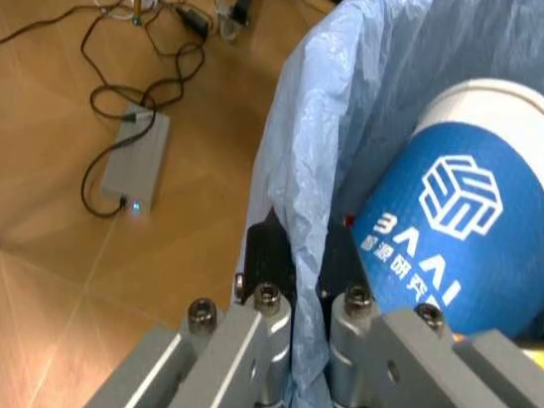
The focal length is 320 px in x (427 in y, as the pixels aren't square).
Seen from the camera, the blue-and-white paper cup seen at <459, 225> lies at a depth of 11.3 cm.
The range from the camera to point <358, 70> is 12.9 cm.
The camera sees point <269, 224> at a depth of 11.2 cm.
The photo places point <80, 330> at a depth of 74.4 cm.
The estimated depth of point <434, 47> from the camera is 15.0 cm.
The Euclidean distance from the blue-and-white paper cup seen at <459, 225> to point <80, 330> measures 84.4 cm.
